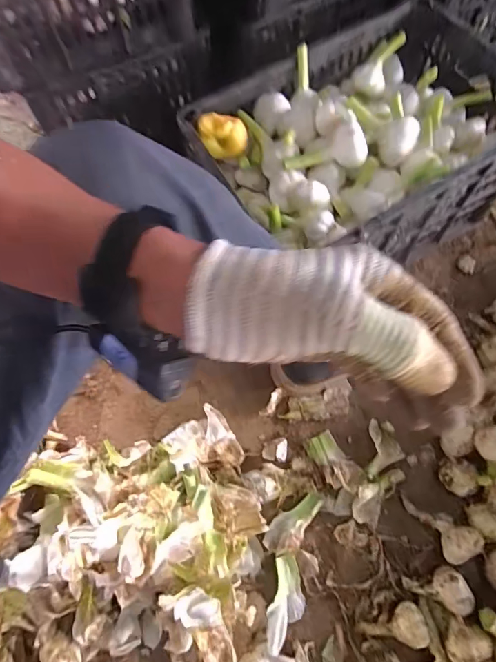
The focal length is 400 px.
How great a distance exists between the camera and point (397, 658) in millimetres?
506

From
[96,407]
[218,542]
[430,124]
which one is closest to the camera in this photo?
[218,542]

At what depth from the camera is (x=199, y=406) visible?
633 millimetres

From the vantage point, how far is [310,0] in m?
0.63

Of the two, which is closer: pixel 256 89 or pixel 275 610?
pixel 275 610

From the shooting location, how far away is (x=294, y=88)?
0.61 meters

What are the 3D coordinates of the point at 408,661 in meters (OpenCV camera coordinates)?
(0.202, 0.417, 0.509)

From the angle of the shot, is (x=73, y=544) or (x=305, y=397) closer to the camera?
(x=73, y=544)

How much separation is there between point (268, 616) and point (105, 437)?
33.2 cm

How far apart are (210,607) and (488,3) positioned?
3.327 feet

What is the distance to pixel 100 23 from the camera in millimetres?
539

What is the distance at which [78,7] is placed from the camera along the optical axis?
0.51 metres

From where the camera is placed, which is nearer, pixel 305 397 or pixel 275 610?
pixel 275 610

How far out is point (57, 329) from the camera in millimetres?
299

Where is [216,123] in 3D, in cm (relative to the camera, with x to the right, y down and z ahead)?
(-4.2, -27.8, 54.3)

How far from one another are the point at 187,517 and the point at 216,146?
504 mm

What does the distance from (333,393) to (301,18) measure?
603 millimetres

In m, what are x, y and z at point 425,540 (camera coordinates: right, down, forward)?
(0.245, 0.290, 0.558)

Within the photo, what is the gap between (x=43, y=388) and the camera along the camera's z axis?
1.071 feet

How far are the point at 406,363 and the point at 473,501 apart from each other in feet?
1.69

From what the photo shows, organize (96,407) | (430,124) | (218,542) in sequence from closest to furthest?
(218,542) → (430,124) → (96,407)

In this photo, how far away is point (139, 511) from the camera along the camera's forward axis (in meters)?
0.53

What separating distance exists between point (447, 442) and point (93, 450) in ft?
1.70
